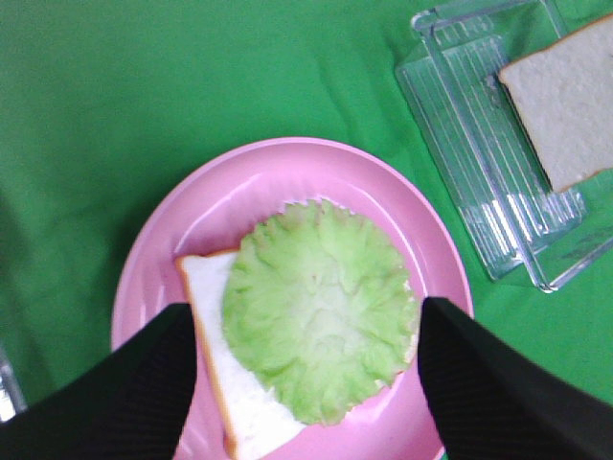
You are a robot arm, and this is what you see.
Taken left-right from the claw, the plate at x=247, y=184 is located 3.1 cm to the left.
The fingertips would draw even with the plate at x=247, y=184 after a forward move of 15.9 cm.
